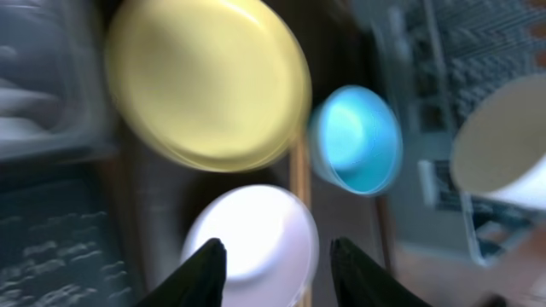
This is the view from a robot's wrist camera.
(1) State the gripper-frame displacement from the fingertips to the round yellow plate @ 209,80.
a: 7cm to the right / 2cm up / 21cm forward
b: 7cm to the left / 2cm up / 21cm forward
Solution: b
